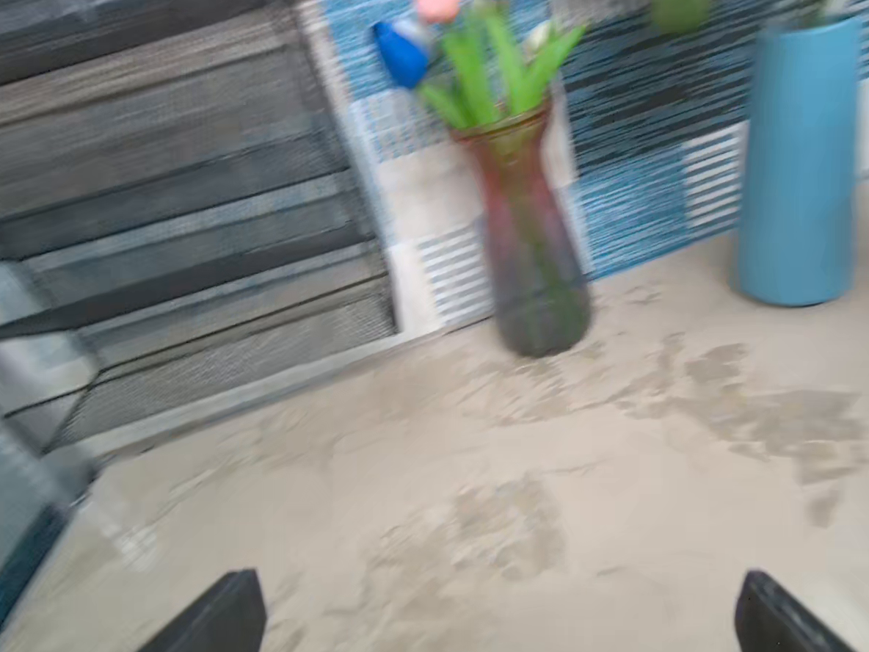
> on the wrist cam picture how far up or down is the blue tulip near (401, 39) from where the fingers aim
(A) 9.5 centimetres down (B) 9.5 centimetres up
B
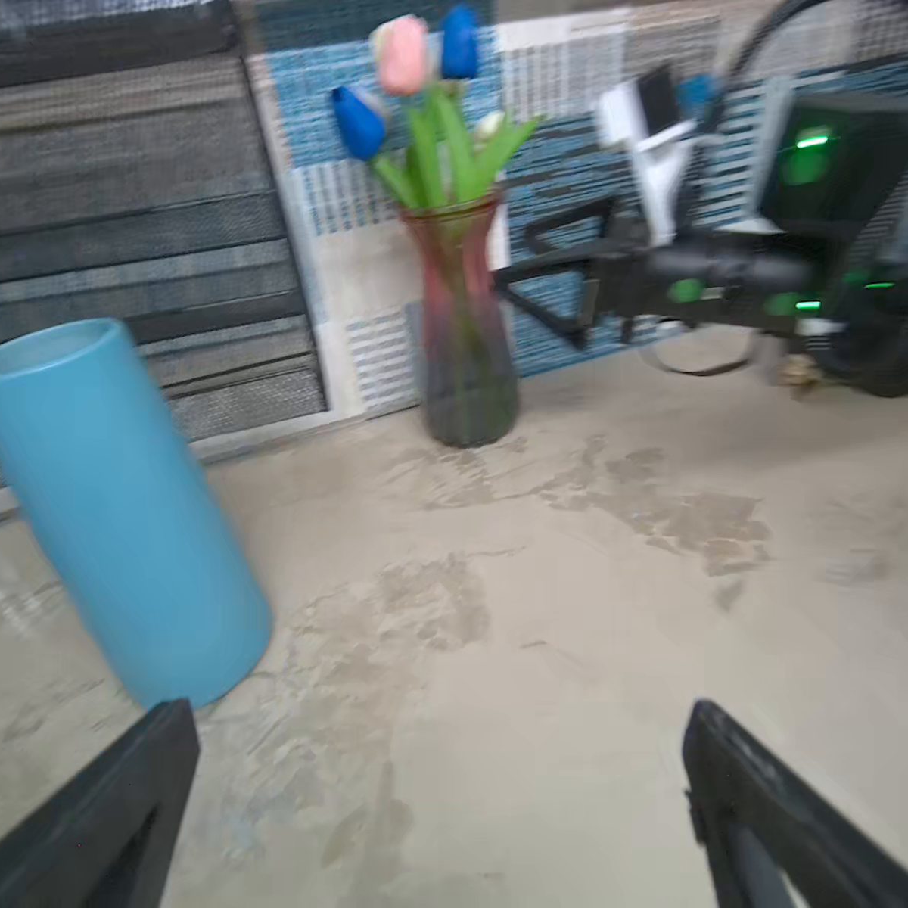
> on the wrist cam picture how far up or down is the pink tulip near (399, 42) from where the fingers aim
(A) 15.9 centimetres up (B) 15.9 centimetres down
A
